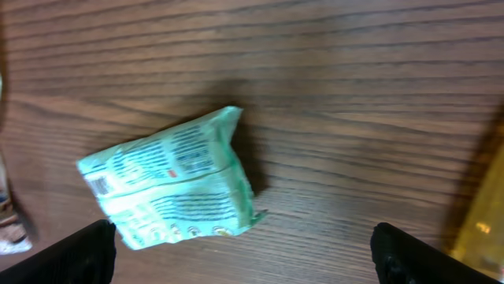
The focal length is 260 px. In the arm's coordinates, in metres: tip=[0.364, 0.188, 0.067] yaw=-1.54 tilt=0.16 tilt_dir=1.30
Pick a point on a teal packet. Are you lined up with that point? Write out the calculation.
Teal packet: at (167, 181)
Where the gripper would land: (267, 154)
Gap right in the image ≈ -0.057 m
Gap up in the image ≈ -0.010 m
Image right, in the arm's axes = (cos(yaw), sin(yaw)) = (cos(-1.54), sin(-1.54)) = (0.031, -1.000)
Image up, in the arm's axes = (-sin(yaw), cos(yaw)) = (1.000, 0.031)
Move = gap right × image right + gap up × image up = -0.057 × (0.031, -1.000) + (-0.010) × (1.000, 0.031) = (-0.012, 0.057) m
New position = tip + move = (0.364, 0.188) + (-0.012, 0.057) = (0.352, 0.245) m
Length of the move = √((-0.012)² + 0.057²) = 0.058 m
Lined up (within 0.02 m)? 0.058 ≥ 0.02, so no
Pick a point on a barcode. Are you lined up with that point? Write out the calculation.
Barcode: at (100, 186)
Where the gripper would land: (267, 154)
Gap right in the image ≈ -0.106 m
Gap up in the image ≈ -0.022 m
Image right, in the arm's axes = (cos(yaw), sin(yaw)) = (cos(-1.54), sin(-1.54)) = (0.031, -1.000)
Image up, in the arm's axes = (-sin(yaw), cos(yaw)) = (1.000, 0.031)
Move = gap right × image right + gap up × image up = -0.106 × (0.031, -1.000) + (-0.022) × (1.000, 0.031) = (-0.025, 0.105) m
New position = tip + move = (0.364, 0.188) + (-0.025, 0.105) = (0.339, 0.293) m
Length of the move = √((-0.025)² + 0.105²) = 0.108 m
Lined up (within 0.02 m)? 0.108 ≥ 0.02, so no
